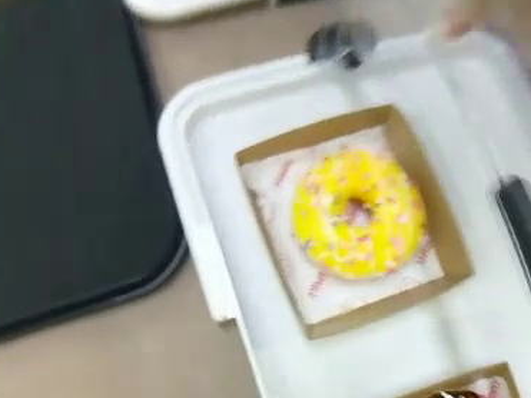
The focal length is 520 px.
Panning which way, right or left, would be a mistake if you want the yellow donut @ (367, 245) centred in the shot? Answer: Left
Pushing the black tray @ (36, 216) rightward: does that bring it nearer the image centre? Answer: Yes
